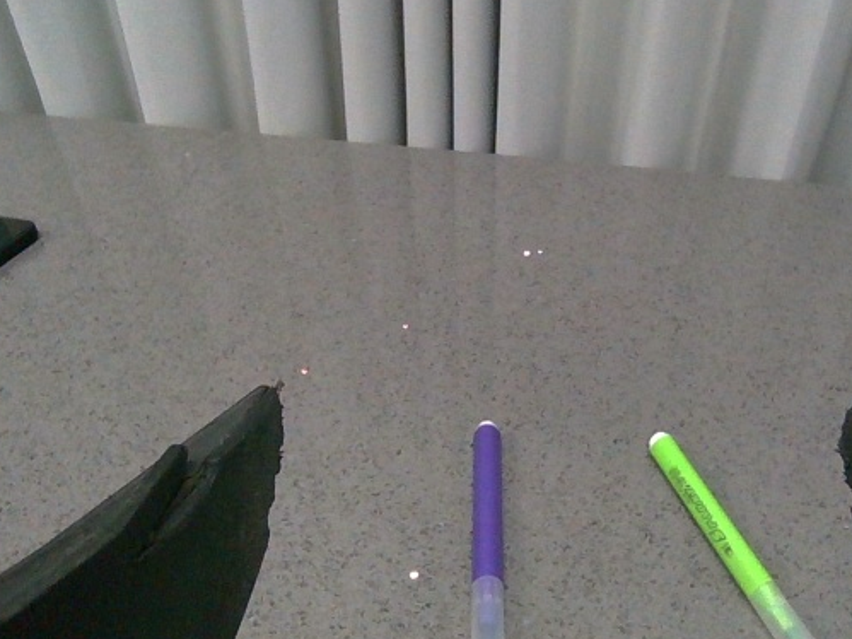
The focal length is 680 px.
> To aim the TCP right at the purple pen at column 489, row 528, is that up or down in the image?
Down
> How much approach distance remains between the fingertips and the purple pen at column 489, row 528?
14.4 centimeters
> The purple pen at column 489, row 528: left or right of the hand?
Left
